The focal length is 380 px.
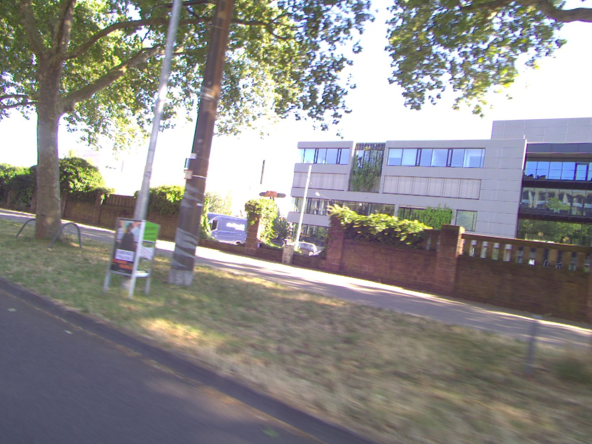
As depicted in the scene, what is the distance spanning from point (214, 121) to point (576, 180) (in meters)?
46.1

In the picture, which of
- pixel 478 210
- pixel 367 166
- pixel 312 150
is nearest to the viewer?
pixel 478 210

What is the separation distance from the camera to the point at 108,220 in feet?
86.0

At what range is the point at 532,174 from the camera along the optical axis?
44.2m

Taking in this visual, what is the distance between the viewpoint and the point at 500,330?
8189 millimetres

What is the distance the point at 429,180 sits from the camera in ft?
159

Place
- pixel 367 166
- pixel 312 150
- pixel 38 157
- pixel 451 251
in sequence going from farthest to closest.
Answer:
pixel 312 150 → pixel 367 166 → pixel 451 251 → pixel 38 157

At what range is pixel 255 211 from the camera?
61.7ft

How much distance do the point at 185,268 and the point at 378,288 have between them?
7.16 meters

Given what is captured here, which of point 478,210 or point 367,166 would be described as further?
point 367,166

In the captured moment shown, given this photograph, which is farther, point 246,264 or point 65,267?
point 246,264

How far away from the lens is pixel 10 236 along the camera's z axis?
12962 mm

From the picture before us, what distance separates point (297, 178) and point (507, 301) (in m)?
48.7

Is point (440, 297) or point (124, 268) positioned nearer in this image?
point (124, 268)

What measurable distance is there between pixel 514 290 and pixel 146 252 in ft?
38.5

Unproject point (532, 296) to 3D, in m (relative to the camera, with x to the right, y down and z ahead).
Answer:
(7.87, 2.38, 12.17)

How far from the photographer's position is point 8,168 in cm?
3500

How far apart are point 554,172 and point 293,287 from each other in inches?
1793

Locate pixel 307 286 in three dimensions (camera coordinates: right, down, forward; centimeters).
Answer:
(37, 185, 1123)

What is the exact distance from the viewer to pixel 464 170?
151ft

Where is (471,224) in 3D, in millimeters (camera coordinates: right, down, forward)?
(21316, 271, 45064)

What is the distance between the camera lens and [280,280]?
11.6 meters

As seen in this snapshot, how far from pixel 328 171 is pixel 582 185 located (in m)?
31.7
